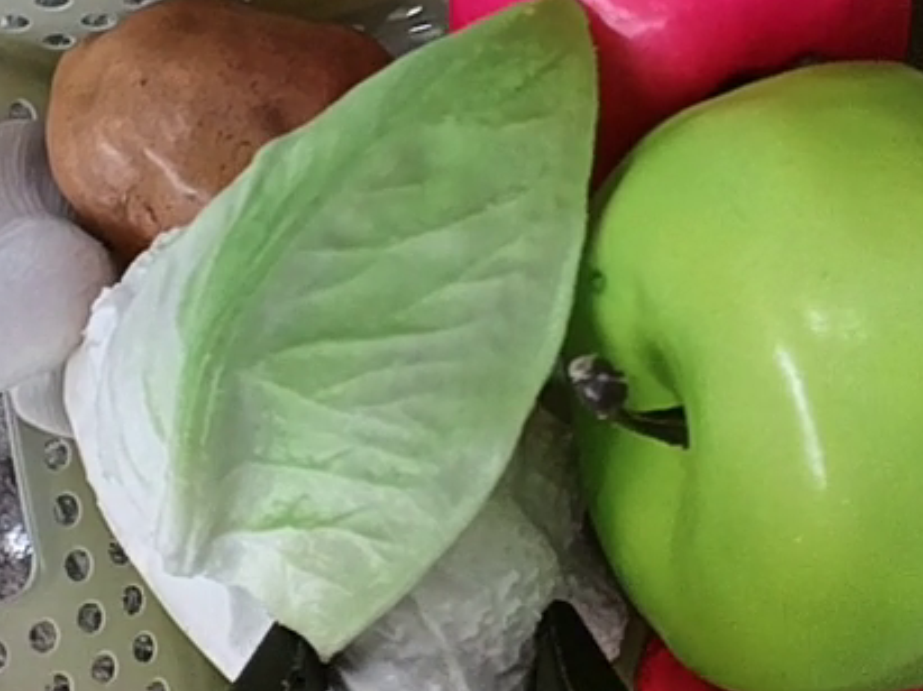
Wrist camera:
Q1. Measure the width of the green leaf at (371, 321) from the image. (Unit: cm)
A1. 4.0 cm

